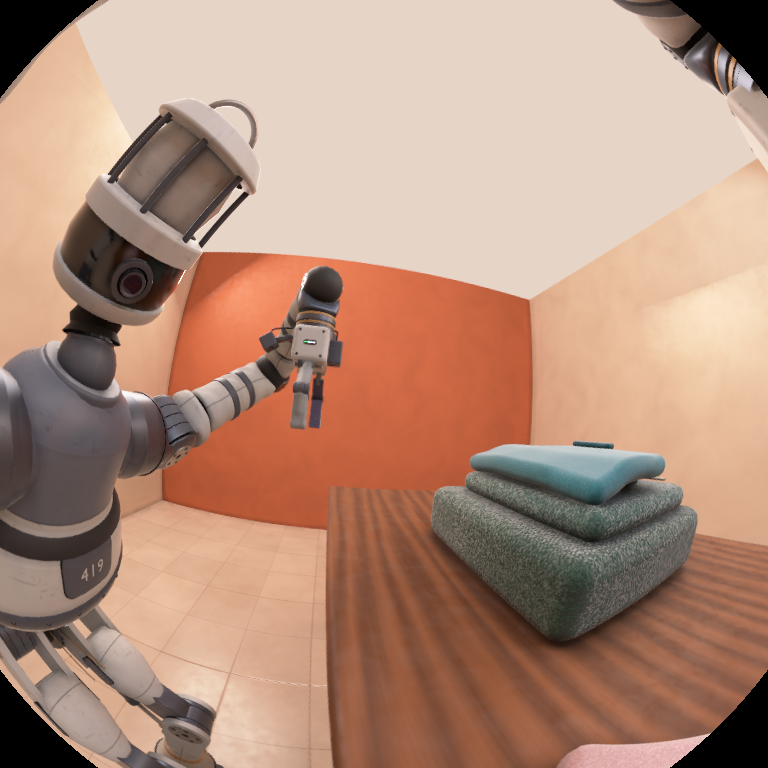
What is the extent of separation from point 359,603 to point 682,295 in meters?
2.343

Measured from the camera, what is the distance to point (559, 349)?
2.465 m

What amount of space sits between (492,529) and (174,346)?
2.914 meters

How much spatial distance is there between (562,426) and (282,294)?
9.529 feet

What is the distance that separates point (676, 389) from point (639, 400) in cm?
33.3

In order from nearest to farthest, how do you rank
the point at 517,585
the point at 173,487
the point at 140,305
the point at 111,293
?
the point at 111,293 → the point at 140,305 → the point at 517,585 → the point at 173,487

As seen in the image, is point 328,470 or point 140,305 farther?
point 328,470

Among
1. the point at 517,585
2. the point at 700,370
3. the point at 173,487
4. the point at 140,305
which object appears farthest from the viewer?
the point at 173,487

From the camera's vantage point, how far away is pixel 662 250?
121.4cm

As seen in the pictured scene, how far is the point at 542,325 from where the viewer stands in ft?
9.026

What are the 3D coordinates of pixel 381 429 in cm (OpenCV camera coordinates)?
(-2.2, 40.1, 252.2)

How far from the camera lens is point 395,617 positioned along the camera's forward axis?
32.8 cm

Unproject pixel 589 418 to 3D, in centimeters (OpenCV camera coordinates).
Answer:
(173.4, 29.1, 199.6)

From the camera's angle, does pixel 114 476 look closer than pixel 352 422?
Yes

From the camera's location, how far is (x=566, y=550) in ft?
0.916

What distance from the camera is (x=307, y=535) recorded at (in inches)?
83.77

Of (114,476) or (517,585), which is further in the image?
(517,585)

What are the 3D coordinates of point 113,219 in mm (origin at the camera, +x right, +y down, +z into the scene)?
(-203, -124, 122)

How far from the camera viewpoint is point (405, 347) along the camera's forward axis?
104.44 inches

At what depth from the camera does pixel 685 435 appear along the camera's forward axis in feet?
3.513

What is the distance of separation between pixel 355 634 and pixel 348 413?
222.6 cm

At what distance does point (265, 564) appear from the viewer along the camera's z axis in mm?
1506

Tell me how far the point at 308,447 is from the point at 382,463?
0.663 meters
